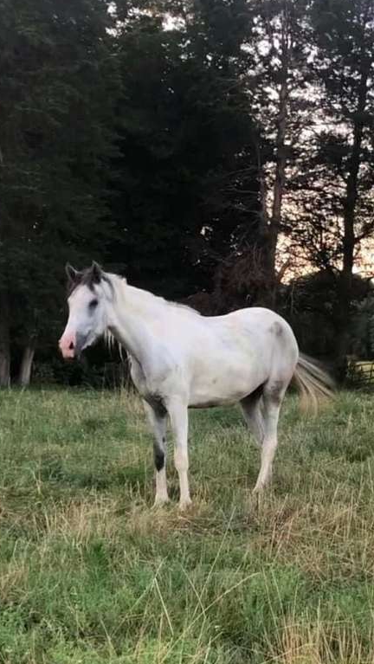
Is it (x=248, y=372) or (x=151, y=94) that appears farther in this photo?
(x=151, y=94)

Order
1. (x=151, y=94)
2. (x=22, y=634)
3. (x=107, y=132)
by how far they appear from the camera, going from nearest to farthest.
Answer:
(x=22, y=634) < (x=107, y=132) < (x=151, y=94)

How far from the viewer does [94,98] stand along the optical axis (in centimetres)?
2244

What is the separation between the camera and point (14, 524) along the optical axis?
4692 millimetres

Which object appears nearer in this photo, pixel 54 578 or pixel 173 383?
pixel 54 578

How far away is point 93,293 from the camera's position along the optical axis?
5.39 meters

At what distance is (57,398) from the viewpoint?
531 inches

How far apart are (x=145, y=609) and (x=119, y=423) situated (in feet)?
20.7

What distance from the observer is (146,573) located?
143 inches

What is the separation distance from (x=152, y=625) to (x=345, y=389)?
71.3ft

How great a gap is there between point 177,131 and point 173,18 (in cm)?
697

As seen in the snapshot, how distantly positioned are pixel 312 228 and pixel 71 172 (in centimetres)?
937

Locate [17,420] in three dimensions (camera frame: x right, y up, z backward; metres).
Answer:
(-2.35, -1.23, -9.62)

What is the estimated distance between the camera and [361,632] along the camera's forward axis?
3107mm

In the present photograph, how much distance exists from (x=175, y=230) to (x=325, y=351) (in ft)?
24.0

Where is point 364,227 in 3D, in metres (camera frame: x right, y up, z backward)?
(6.81, 4.03, -26.91)

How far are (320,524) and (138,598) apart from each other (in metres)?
1.83

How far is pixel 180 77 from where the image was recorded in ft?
86.1

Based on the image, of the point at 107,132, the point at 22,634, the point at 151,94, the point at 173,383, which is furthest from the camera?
the point at 151,94

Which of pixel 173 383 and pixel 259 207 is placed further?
pixel 259 207

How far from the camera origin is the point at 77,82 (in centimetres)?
2142

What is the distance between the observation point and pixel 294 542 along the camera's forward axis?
4.38m

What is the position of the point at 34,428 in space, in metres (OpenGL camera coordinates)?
(-1.94, -1.23, -8.81)
